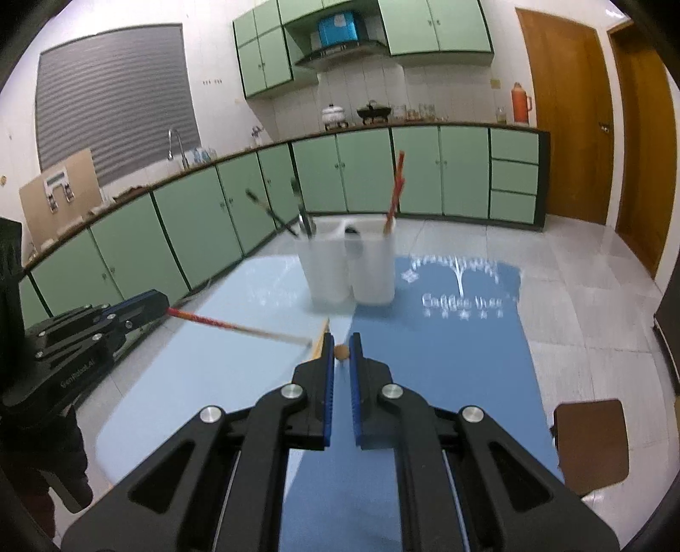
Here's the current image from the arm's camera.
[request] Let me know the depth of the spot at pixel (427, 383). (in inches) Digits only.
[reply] 10.8
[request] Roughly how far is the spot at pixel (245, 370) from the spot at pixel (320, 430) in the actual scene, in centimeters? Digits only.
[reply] 31.3
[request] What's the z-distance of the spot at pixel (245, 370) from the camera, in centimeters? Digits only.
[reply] 33.1
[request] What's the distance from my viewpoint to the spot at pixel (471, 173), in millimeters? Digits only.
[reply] 1605
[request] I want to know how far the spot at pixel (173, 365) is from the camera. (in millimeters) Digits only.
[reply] 350
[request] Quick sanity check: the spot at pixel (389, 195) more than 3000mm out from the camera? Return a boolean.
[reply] False
